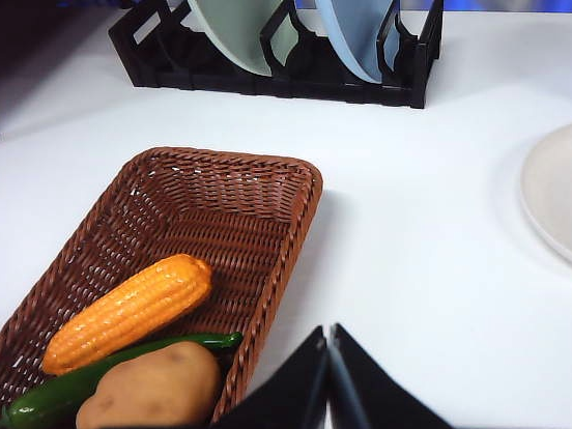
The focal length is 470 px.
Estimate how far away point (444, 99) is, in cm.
55.7
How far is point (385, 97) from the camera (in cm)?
55.7
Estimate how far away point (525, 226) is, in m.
0.425
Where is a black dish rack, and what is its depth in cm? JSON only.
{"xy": [174, 56], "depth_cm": 62.8}
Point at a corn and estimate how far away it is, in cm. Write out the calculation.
Pixel: (166, 290)
Edges: (110, 291), (138, 339)
Span in pixels = √((138 - 110)² + (339 - 291)²) = 56 px
Physical span ≈ 4.3 cm
Depth = focal length × physical span / span in pixels = 470 × 4.3 / 56 = 36.1 cm
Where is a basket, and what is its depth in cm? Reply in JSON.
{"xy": [236, 211], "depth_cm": 45.9}
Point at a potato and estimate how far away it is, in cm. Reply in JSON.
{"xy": [168, 388], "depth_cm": 29.0}
